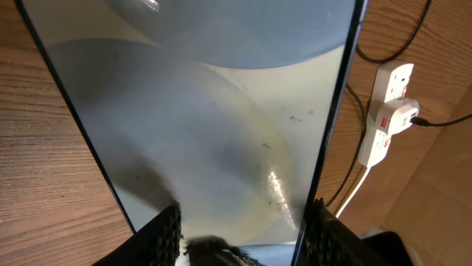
I can touch the phone near <200, 81> with my fingertips by moving 9 millimeters to the left, 56 millimeters up and 6 millimeters back.
The fingertips would come level with the white adapter near <394, 71> after a forward move of 299 millimeters.
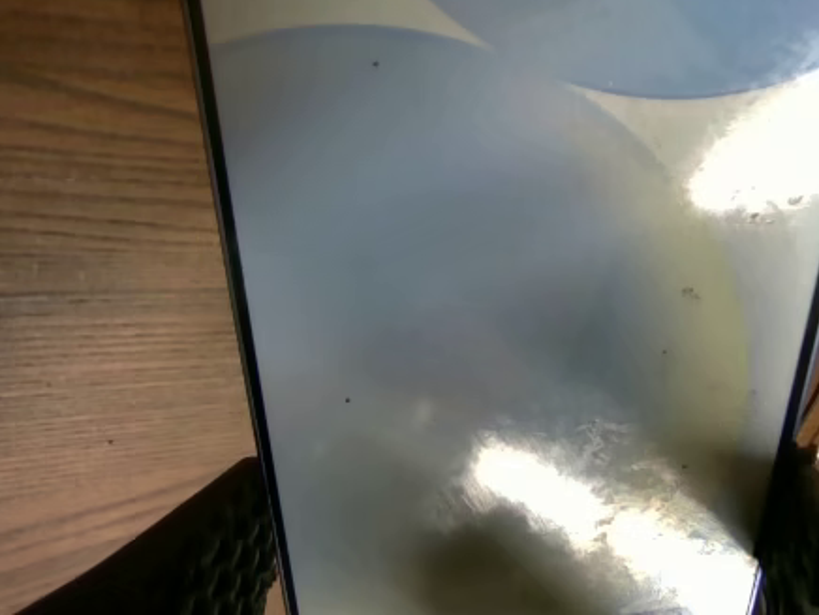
I can touch the phone near <540, 125> with my fingertips by moving 6 millimeters to the right, 58 millimeters up and 3 millimeters back.
